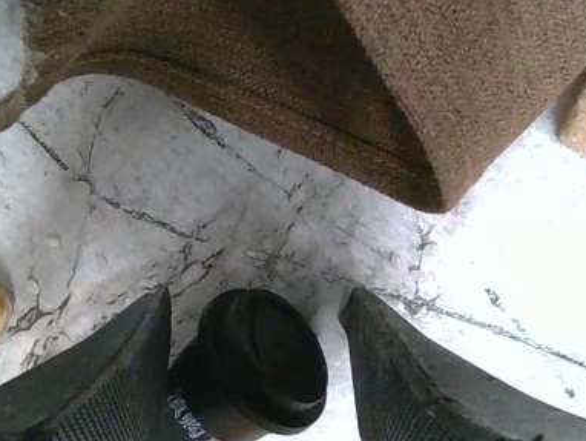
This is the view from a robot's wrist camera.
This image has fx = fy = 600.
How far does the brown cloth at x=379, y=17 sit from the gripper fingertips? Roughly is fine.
About 83 mm
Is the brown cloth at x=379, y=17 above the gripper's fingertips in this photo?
Yes
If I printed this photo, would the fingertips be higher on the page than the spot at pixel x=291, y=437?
Yes
